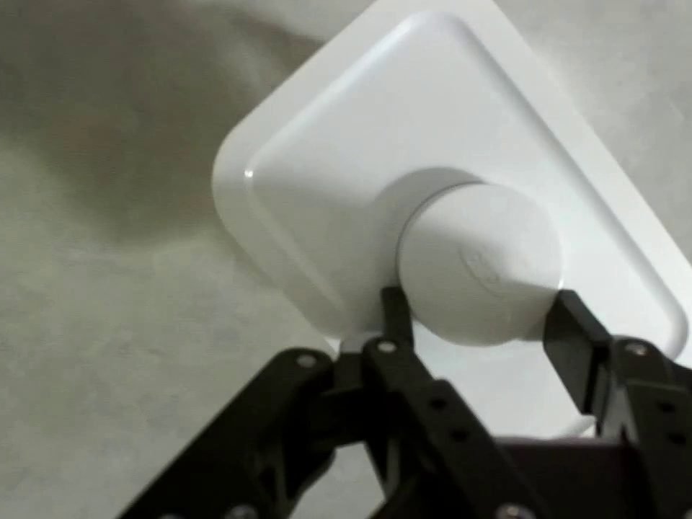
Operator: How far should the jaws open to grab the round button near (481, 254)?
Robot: Best guess: 2.0in.
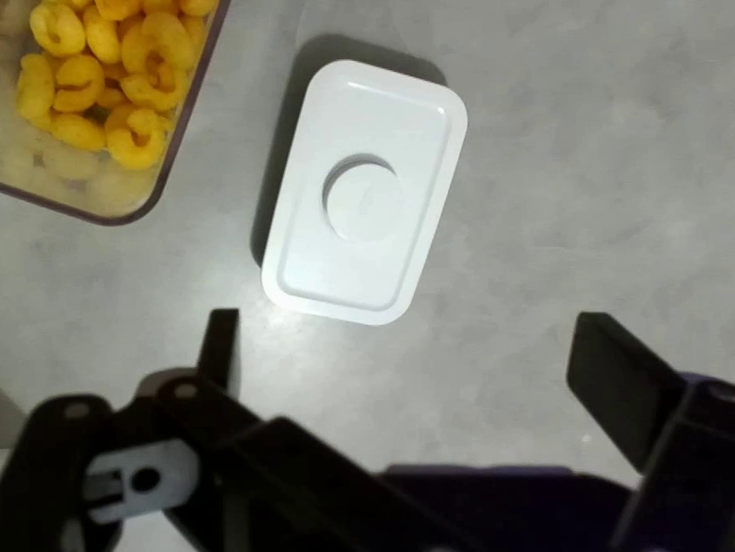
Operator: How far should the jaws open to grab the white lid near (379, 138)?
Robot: Best guess: 4.2in.
